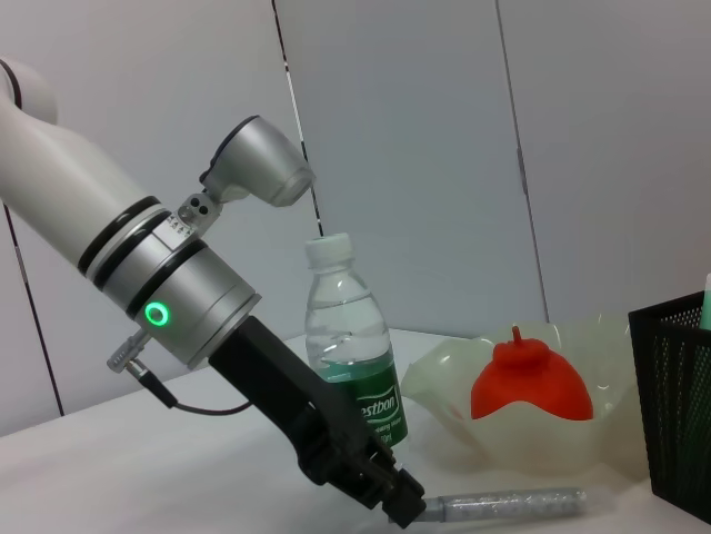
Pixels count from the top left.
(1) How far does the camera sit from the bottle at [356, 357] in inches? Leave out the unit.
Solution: 17.6
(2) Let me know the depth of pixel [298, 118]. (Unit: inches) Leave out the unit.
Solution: 39.4
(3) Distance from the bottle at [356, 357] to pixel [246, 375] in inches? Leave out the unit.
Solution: 4.2
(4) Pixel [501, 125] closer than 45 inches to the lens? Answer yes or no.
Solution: yes
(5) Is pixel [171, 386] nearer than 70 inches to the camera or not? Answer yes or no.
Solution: yes
